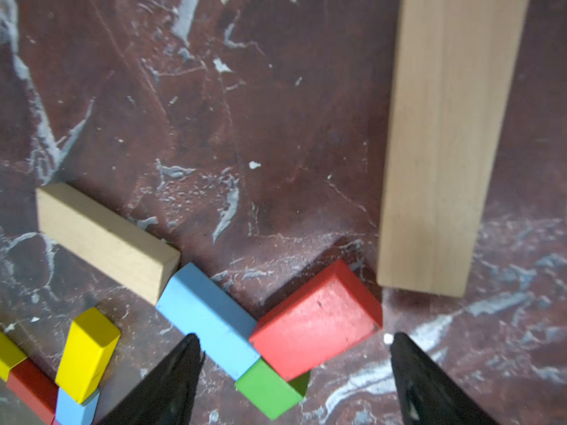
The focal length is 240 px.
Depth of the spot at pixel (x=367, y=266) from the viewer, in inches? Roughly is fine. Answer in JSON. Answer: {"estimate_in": 4}
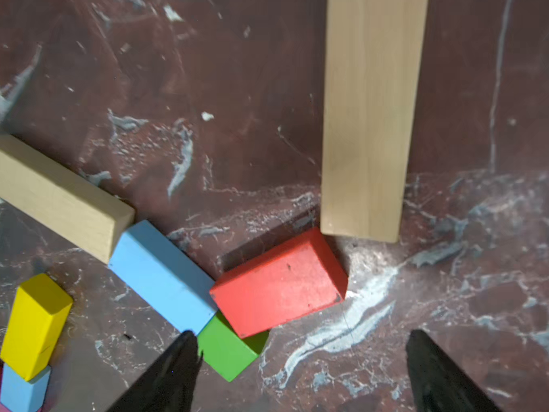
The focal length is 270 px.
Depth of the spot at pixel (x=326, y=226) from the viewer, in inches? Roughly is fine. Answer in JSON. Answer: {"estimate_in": 4}
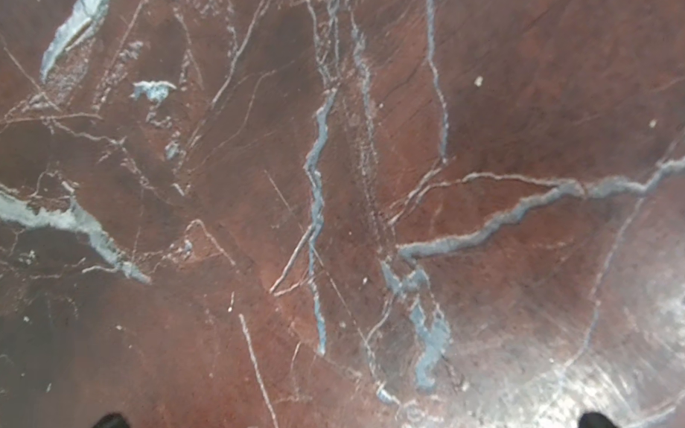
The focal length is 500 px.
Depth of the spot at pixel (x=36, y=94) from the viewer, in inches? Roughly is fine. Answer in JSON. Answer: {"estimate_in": 7}
